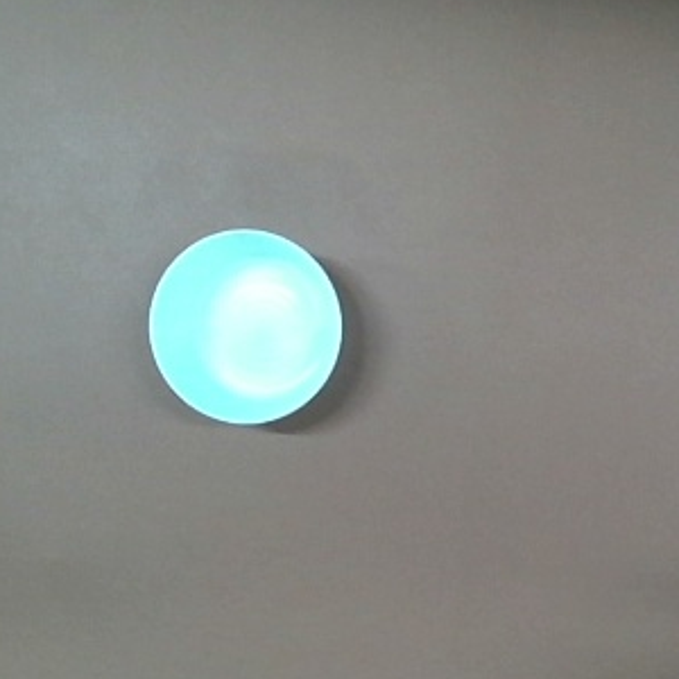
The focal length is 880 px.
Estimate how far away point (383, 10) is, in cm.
56.9
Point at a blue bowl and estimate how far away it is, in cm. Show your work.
Location: (245, 324)
Opposite edges: (245, 229), (245, 424)
Span in pixels = 424 - 229 = 195 px
Physical span ~ 12.2 cm
Distance from the camera = focal length * physical span / span in pixels = 880 * 12.2 / 195 = 55.1 cm
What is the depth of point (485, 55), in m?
0.57
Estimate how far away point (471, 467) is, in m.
0.58
